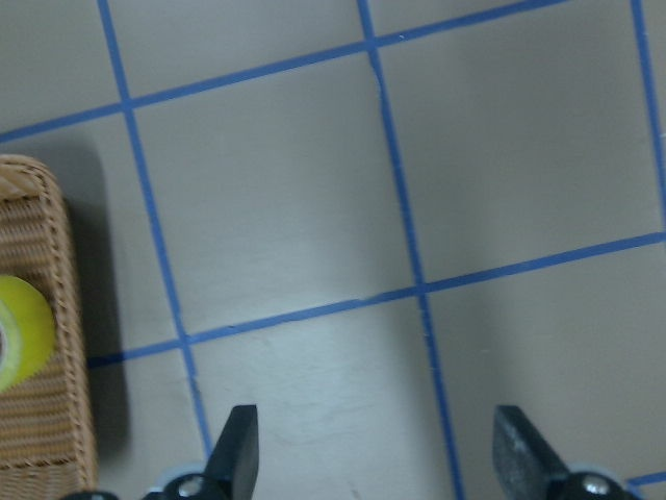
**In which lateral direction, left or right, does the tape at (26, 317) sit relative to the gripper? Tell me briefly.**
The tape at (26, 317)? left.

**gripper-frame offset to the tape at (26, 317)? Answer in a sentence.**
Go 11.7 inches to the left, 1.3 inches down and 10.8 inches forward.

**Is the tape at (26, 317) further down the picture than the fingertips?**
No.

